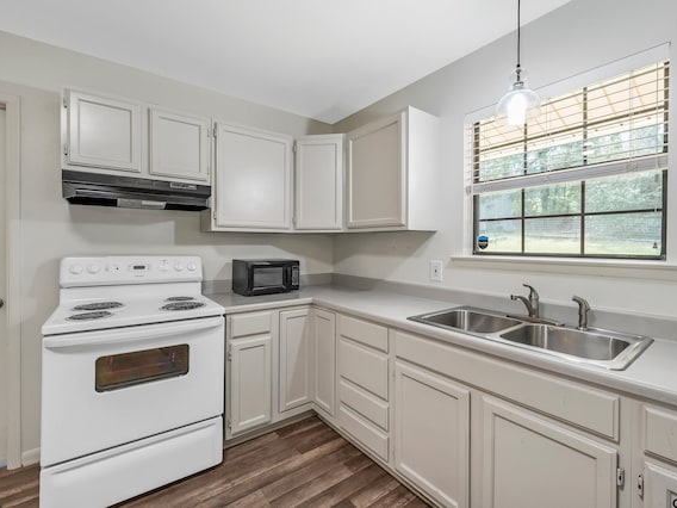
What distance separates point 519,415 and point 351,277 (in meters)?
1.87

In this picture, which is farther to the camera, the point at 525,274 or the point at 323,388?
the point at 323,388

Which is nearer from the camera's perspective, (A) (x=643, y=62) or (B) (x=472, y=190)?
(A) (x=643, y=62)

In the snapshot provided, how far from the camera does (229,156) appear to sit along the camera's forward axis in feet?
7.63

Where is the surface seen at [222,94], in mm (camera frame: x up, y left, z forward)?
(1244, 908, 2590)

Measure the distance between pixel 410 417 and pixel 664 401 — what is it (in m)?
1.01

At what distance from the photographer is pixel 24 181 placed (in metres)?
1.91

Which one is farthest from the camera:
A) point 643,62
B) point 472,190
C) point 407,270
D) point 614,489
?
point 407,270

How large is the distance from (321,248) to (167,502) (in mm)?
2091

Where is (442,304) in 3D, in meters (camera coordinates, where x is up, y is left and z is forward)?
(-0.32, -0.66, 2.10)

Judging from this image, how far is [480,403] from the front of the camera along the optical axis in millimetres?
1347

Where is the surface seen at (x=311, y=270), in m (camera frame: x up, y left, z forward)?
(-0.15, 0.25, 3.08)

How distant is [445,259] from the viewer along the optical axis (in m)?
2.19

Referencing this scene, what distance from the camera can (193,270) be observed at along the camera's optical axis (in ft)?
7.66

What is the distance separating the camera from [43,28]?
1842 mm

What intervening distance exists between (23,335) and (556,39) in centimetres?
331

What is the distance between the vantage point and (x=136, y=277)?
2.13 meters

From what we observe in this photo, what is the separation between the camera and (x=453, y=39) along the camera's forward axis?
6.26ft

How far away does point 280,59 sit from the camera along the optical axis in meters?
2.13

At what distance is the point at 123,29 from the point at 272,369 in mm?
2176

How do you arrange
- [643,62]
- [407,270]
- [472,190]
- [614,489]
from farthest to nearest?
[407,270], [472,190], [643,62], [614,489]

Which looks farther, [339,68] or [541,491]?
[339,68]

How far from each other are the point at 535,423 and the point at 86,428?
6.24 feet
